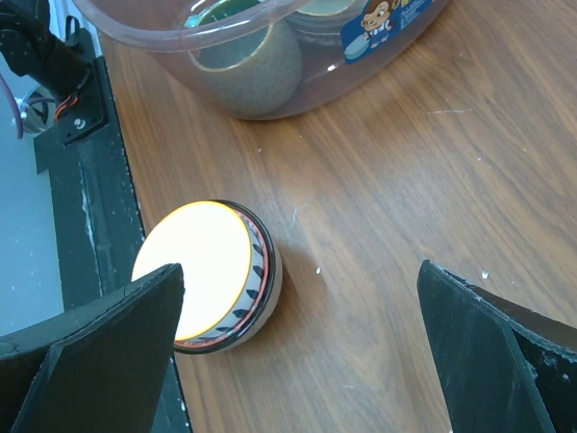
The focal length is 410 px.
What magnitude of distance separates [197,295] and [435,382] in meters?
0.194

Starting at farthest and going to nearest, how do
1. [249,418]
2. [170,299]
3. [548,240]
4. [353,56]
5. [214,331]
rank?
1. [353,56]
2. [249,418]
3. [548,240]
4. [214,331]
5. [170,299]

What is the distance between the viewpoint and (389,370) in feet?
1.064

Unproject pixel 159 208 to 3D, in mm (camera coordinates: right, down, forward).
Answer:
(-144, -9, 464)

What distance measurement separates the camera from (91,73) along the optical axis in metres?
0.575

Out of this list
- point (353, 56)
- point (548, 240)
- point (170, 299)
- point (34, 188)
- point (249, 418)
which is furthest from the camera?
point (34, 188)

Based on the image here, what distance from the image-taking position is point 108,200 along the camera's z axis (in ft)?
1.612

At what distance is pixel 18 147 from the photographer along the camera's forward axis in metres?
0.584

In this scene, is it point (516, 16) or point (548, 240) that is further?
point (516, 16)

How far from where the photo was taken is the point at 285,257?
390 mm

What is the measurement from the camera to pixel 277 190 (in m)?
0.419

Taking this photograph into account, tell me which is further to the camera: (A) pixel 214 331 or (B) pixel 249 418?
(B) pixel 249 418

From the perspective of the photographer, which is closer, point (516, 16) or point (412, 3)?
point (412, 3)

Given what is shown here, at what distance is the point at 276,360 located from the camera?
35.8 cm

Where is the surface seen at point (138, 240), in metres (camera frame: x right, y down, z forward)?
(-0.166, 0.027, 0.456)

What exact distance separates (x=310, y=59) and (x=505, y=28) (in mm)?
203

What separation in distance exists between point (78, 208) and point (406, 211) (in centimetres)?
38.4

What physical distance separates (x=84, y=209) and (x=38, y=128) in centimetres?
17.9

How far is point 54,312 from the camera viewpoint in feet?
1.499

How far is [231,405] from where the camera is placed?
358mm

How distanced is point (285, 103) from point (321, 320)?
217 mm

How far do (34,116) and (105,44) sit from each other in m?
0.144

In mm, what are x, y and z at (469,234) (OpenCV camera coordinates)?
(153, 15, 340)
